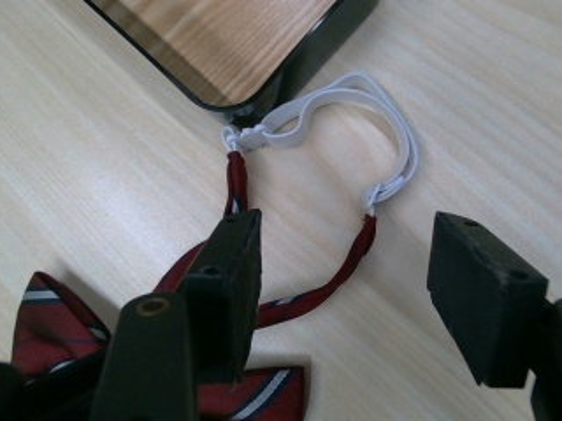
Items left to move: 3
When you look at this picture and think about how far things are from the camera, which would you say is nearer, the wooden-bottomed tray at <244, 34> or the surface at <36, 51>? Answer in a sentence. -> The wooden-bottomed tray at <244, 34> and the surface at <36, 51> differ in depth, and the closer of them is the wooden-bottomed tray at <244, 34>.
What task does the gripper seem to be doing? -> Probably picking up a bow tie
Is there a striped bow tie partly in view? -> Yes, part of a striped bow tie shows at the lower left.
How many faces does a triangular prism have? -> A triangular prism has five faces.
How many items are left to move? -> 3 items
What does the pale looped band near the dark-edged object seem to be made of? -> It seems to be made of stretchy elastic fabric.
